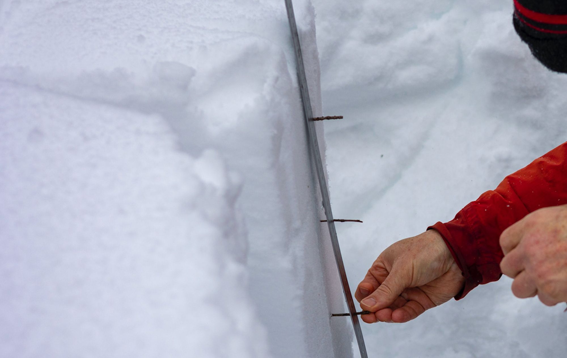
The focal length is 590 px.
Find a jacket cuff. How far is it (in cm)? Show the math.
Location: (471, 248)
Endpoints: (457, 213), (484, 282)
Apparent size = sqrt((484 - 457)^2 + (282 - 213)^2) = 74 px
Physical size: about 9.2 cm
Depth = focal length * physical size / apparent size = 590 * 9.2 / 74 = 73.4 cm
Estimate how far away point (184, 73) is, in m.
0.520
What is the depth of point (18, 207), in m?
0.477
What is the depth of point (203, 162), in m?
0.493
